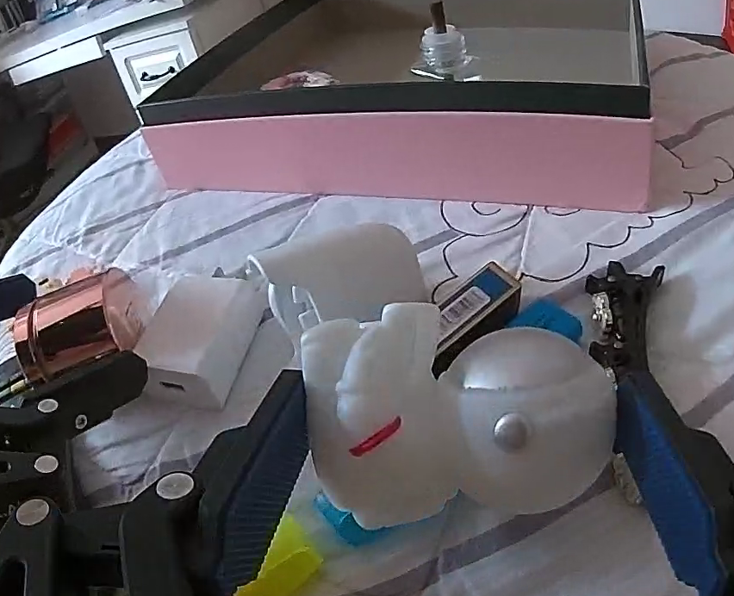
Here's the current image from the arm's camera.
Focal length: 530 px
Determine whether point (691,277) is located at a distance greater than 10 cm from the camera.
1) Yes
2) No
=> 1) Yes
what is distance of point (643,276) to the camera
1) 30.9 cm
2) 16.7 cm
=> 2) 16.7 cm
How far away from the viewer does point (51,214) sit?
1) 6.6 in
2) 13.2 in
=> 2) 13.2 in
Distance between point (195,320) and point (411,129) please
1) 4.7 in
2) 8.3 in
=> 1) 4.7 in
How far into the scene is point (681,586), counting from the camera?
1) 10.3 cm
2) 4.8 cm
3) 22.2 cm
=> 1) 10.3 cm
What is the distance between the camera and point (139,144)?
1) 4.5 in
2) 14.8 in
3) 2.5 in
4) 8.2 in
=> 2) 14.8 in
